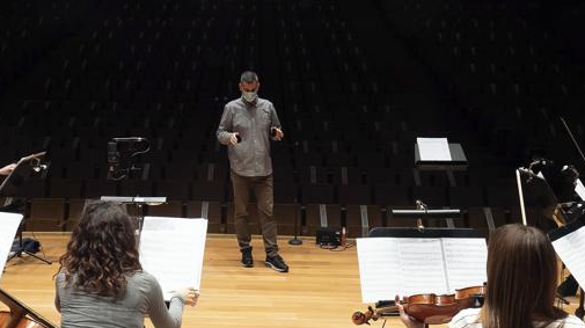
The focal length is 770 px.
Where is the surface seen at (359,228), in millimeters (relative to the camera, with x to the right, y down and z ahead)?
(707, 704, 8338)

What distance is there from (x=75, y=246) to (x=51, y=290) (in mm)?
3520

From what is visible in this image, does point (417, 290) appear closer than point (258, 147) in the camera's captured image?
Yes

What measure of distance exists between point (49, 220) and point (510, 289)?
6753mm

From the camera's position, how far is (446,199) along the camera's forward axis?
859cm

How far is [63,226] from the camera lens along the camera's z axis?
814 centimetres

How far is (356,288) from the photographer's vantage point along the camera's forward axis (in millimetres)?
6333

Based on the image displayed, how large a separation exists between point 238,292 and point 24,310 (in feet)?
10.3

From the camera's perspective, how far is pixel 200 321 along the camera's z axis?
5.31m

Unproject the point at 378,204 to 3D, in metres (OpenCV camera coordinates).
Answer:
(0.91, 0.45, 8.44)

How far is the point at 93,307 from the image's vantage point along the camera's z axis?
2.57 meters

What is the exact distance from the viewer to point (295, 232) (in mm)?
8144

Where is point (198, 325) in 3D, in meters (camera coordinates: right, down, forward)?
(-0.65, 1.12, 5.24)

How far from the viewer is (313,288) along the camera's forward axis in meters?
6.27

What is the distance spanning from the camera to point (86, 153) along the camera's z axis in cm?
903

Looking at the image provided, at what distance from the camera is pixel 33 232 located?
8.00 metres

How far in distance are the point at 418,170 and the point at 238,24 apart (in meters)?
8.05

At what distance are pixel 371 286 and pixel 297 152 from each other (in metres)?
6.17

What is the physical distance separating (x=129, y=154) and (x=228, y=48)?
5908mm
